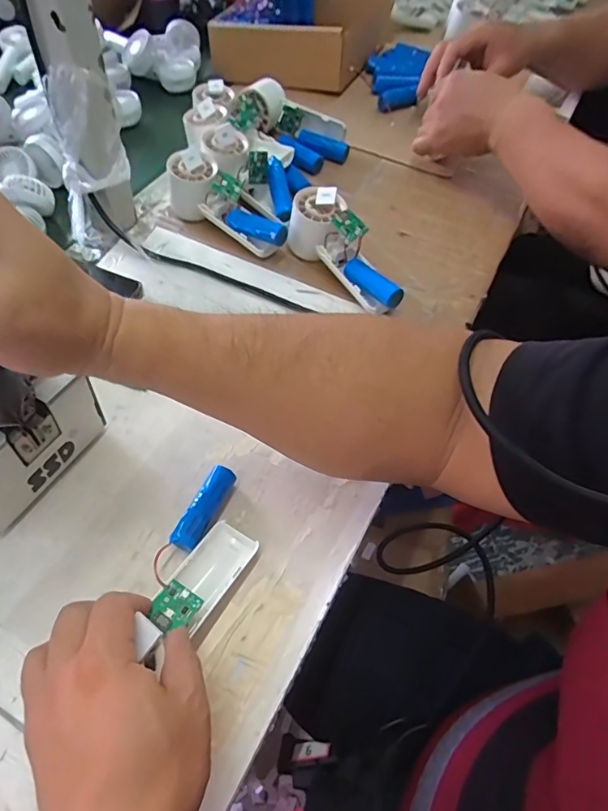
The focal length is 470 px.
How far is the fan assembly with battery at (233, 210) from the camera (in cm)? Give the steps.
Edges: (167, 162), (280, 247)
True span ≈ 16.4 cm
Span in pixels = √((280 − 167)² + (247 − 162)²) = 141 px
Distance from the camera = focal length × true span ÷ span in pixels = 470 × 16.4 ÷ 141 = 54.7 cm
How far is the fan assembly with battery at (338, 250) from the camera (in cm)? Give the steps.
Edges: (295, 194), (389, 313)
True span ≈ 16.0 cm
Span in pixels = √((389 − 295)² + (313 − 194)²) = 152 px
Distance from the camera = focal length × true span ÷ span in pixels = 470 × 16.0 ÷ 152 = 49.5 cm
